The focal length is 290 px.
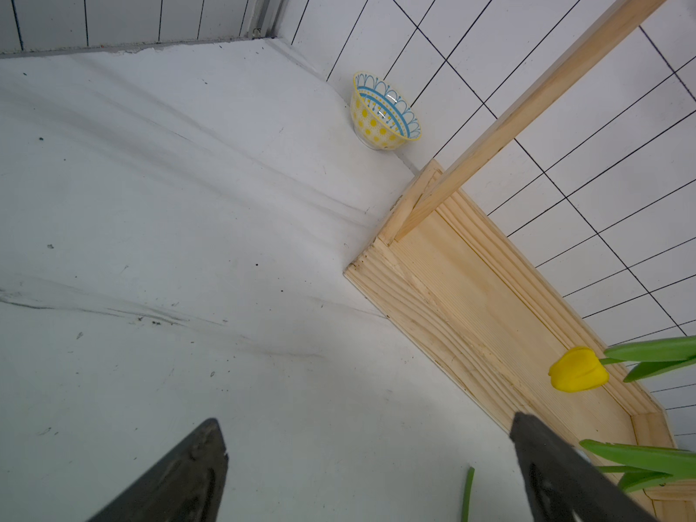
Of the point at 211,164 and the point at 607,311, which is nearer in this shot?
the point at 211,164

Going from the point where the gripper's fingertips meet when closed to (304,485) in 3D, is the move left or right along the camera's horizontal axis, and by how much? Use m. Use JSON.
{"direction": "left", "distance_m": 0.033}

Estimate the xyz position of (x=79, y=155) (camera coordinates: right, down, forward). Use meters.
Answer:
(-0.184, -0.068, 0.212)

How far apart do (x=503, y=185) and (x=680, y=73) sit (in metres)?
0.20

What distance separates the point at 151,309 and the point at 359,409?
0.16 metres

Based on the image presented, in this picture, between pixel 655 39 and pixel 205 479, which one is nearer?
pixel 205 479

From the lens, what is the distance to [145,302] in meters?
0.19

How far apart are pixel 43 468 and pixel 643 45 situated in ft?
1.85

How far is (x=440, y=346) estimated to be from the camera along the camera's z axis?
282mm

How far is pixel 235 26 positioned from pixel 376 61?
19.3 centimetres

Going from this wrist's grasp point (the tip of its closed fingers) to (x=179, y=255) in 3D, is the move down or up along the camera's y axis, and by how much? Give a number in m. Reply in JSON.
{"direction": "up", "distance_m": 0.055}

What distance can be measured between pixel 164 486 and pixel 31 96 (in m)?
0.28

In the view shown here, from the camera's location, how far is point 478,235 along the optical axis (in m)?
0.41

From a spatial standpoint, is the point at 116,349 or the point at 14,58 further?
the point at 14,58

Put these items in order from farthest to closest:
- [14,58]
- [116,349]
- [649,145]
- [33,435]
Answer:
[649,145], [14,58], [116,349], [33,435]

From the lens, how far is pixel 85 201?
201mm

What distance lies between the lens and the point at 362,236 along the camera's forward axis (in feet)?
1.08

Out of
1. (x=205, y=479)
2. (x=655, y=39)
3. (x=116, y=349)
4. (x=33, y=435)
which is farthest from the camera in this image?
(x=655, y=39)

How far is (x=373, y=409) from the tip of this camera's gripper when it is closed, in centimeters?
16.0

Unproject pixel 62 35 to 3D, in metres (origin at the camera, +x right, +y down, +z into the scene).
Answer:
(-0.228, -0.169, 0.248)

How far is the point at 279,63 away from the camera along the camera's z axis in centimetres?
40.0

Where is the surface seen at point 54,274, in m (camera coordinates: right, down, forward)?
(-0.166, 0.007, 0.175)

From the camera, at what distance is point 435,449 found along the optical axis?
255 millimetres

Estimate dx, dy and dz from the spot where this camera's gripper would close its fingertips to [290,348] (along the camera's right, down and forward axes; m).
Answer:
(-0.048, 0.012, 0.133)

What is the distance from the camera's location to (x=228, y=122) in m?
0.30

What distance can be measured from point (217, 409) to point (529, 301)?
0.43 m

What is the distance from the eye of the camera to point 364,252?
261 millimetres
